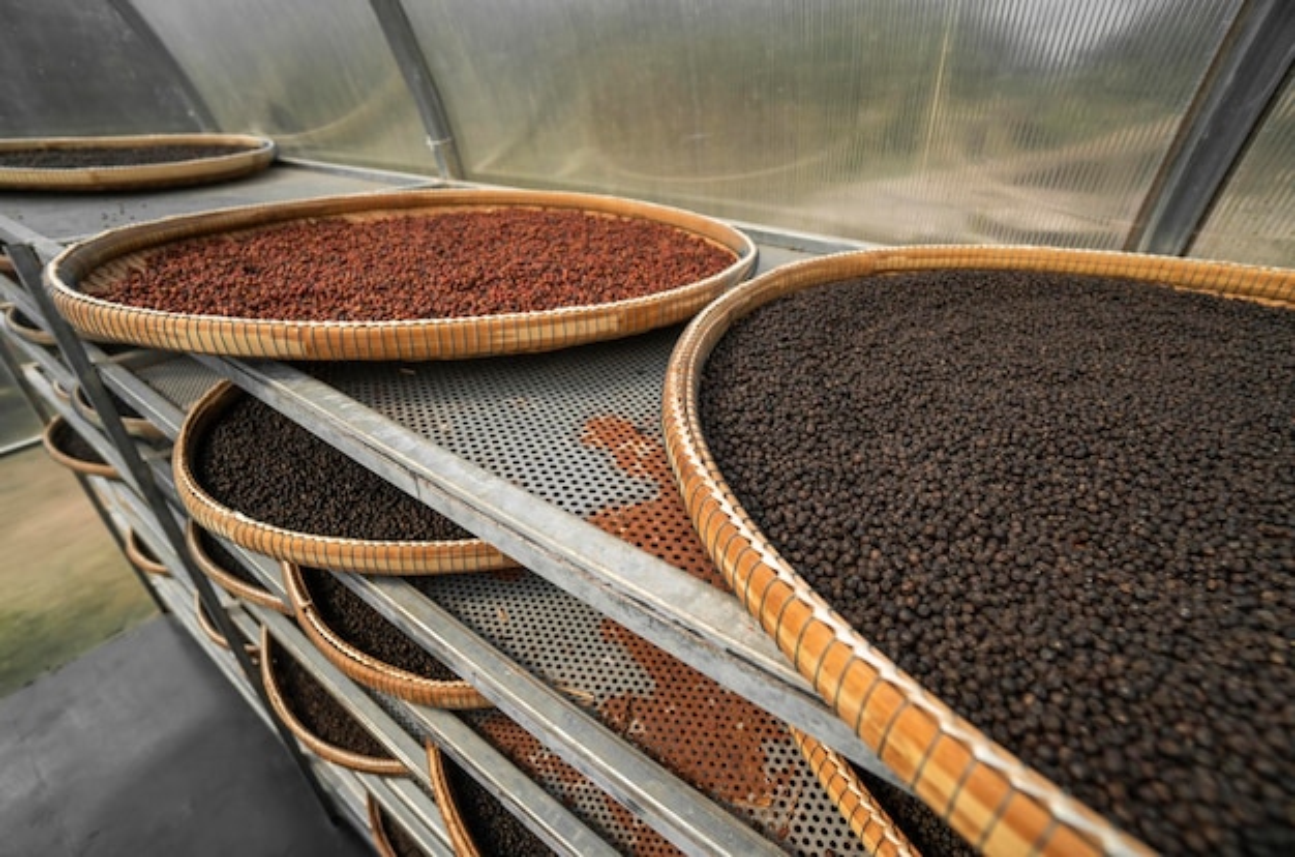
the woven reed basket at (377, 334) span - 730 mm
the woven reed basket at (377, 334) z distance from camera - 674 mm
